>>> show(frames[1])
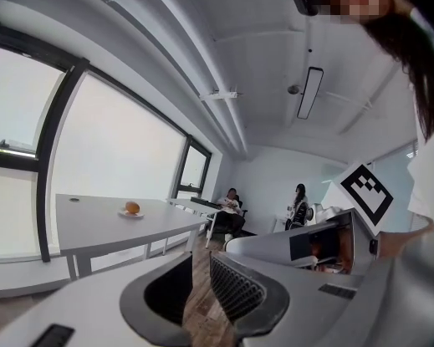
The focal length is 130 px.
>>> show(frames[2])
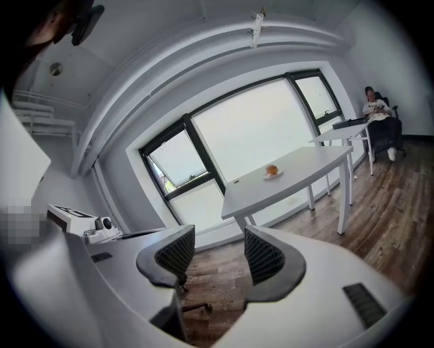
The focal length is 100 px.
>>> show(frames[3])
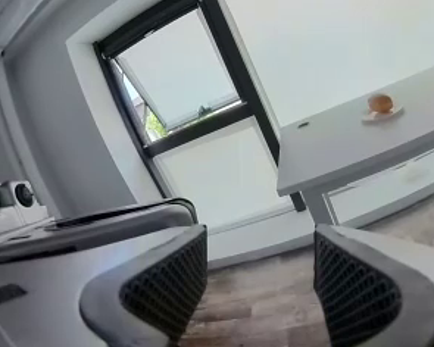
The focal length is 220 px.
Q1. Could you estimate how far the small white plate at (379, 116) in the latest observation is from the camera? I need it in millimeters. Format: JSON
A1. {"value_mm": 557}

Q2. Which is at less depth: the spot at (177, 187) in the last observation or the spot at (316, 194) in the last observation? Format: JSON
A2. {"value": "spot at (316, 194) in the last observation"}

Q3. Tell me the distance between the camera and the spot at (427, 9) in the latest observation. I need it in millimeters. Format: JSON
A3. {"value_mm": 732}

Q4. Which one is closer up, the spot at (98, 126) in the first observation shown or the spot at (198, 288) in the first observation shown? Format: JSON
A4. {"value": "spot at (98, 126) in the first observation shown"}

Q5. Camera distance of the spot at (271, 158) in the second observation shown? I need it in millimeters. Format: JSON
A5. {"value_mm": 1302}

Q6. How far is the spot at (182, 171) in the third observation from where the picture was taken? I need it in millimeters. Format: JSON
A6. {"value_mm": 1659}

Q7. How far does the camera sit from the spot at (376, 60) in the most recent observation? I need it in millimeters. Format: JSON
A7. {"value_mm": 994}

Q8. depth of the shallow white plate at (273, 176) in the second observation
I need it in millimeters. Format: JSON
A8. {"value_mm": 666}

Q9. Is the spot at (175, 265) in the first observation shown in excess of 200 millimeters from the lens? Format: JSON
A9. {"value": false}

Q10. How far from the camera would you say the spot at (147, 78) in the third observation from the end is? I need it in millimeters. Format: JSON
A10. {"value_mm": 897}

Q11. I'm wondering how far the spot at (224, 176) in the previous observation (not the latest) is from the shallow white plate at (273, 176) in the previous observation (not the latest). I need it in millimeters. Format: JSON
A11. {"value_mm": 776}

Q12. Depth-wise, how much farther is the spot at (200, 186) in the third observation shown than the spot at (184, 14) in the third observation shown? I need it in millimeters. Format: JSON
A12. {"value_mm": 544}

